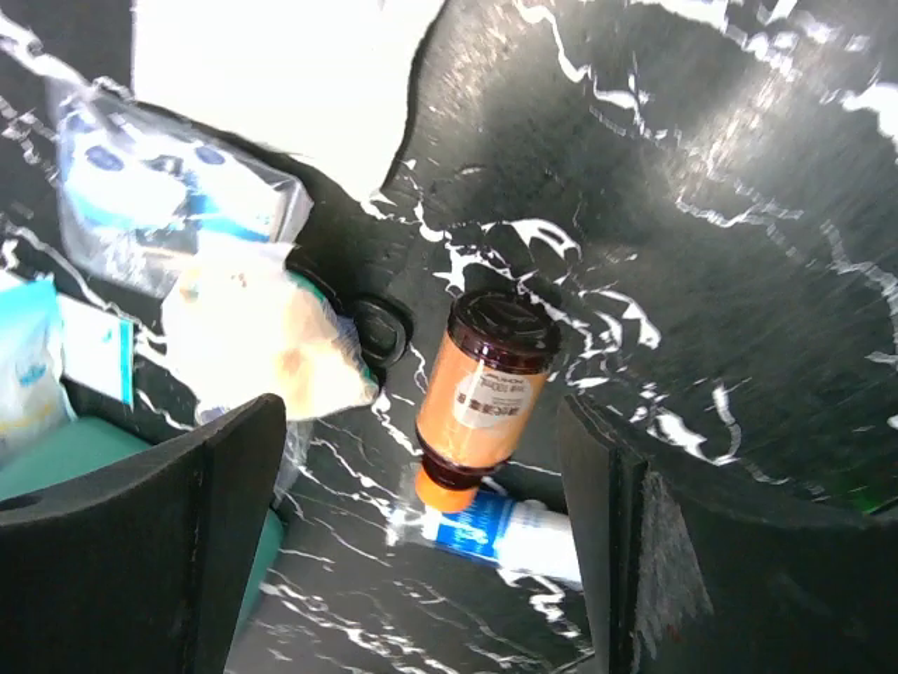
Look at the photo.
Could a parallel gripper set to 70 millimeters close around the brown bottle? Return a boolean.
True
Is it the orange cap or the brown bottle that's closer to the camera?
The brown bottle
